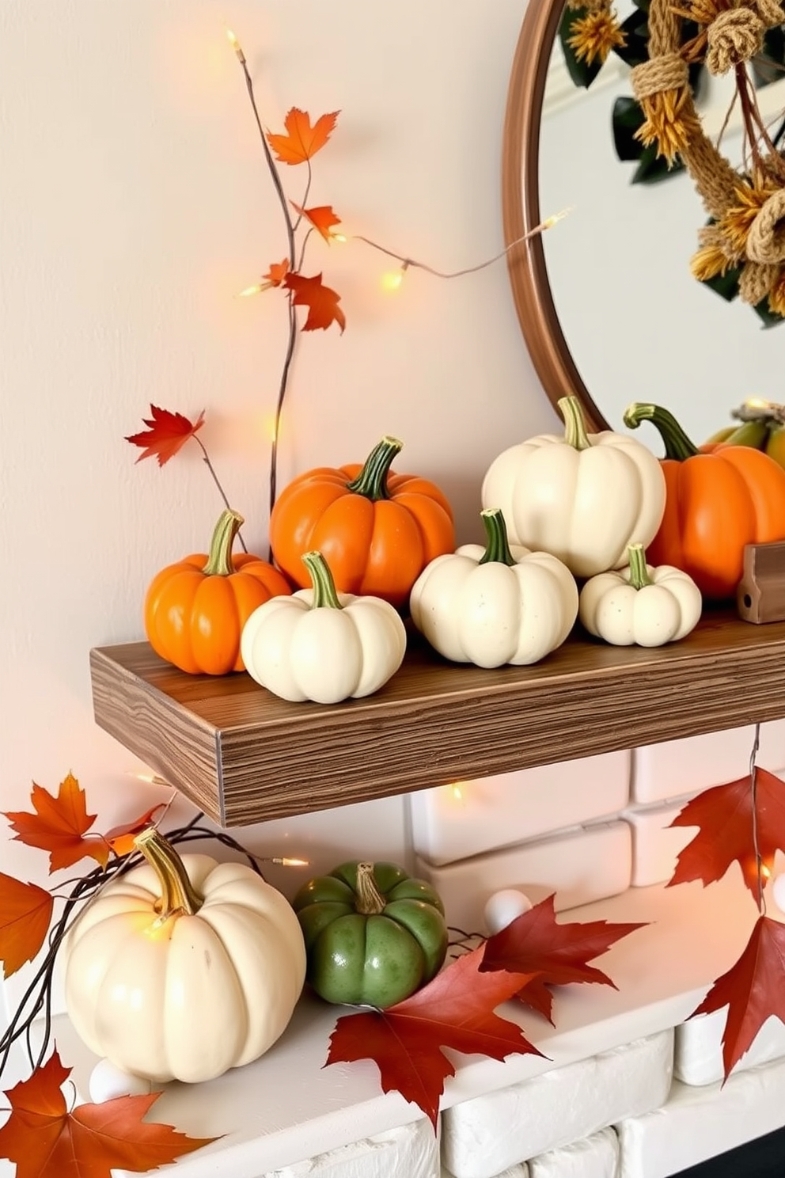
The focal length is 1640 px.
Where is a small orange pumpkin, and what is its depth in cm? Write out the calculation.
Position in the image: (364, 524)
Opposite edges: (270, 522), (453, 526)
Apparent size = √((453 − 270)² + (526 − 522)²) = 183 px
Actual size ≈ 12.8 cm
Distance = focal length × actual size / apparent size = 1640 × 12.8 / 183 = 114.7 cm
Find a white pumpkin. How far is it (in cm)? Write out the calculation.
Position in the image: (183, 966)
Opposite edges: (69, 1013), (297, 919)
Apparent size = √((297 − 69)² + (1013 − 919)²) = 247 px
Actual size ≈ 16.8 cm
Distance = focal length × actual size / apparent size = 1640 × 16.8 / 247 = 111.5 cm
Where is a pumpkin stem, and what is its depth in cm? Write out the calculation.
Position in the image: (168, 874)
Opposite edges: (146, 830), (190, 915)
Apparent size = √((190 − 146)² + (915 − 830)²) = 96 px
Actual size ≈ 6.6 cm
Distance = focal length × actual size / apparent size = 1640 × 6.6 / 96 = 112.8 cm
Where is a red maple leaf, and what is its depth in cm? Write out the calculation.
Position in the image: (434, 1031)
Opposite edges: (325, 1066), (528, 979)
Apparent size = √((528 − 325)² + (1066 − 979)²) = 221 px
Actual size ≈ 15.4 cm
Distance = focal length × actual size / apparent size = 1640 × 15.4 / 221 = 114.3 cm
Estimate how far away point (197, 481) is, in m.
1.26
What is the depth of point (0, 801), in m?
1.21
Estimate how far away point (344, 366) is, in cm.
129.7
